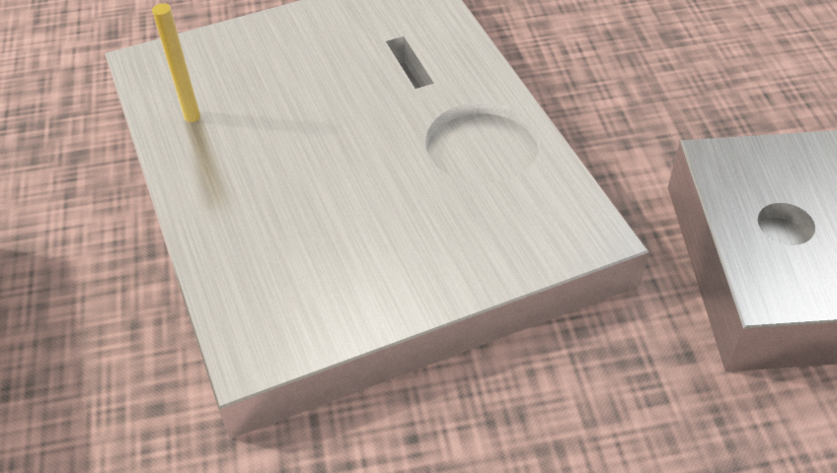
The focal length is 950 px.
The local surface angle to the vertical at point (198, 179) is 90 deg.
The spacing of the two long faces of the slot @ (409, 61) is 6 mm.
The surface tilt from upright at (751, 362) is 0 deg.
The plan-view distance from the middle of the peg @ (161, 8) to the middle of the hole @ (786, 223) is 164 mm.
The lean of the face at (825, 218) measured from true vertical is 90 deg.
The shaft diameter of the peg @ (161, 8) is 5 mm.
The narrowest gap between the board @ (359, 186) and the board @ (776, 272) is 15 mm.
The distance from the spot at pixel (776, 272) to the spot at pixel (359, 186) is 107 mm.
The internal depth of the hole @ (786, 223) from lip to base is 6 mm.
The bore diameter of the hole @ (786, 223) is 14 mm.
